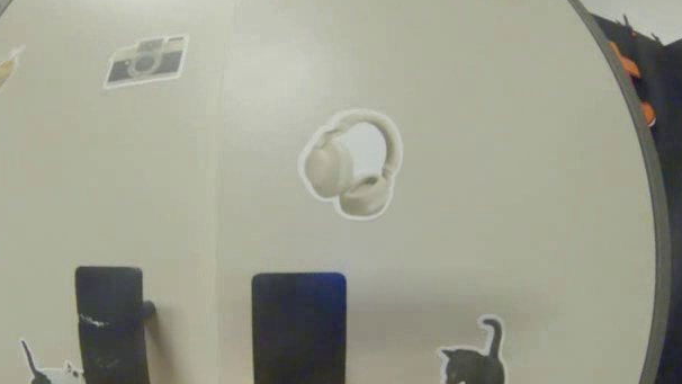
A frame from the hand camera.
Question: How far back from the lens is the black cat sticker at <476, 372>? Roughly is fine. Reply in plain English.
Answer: That's 14 cm.

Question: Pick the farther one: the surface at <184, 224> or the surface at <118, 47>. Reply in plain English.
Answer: The surface at <118, 47> is further away.

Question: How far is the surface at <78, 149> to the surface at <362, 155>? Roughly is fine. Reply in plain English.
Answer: It's about 15 cm.

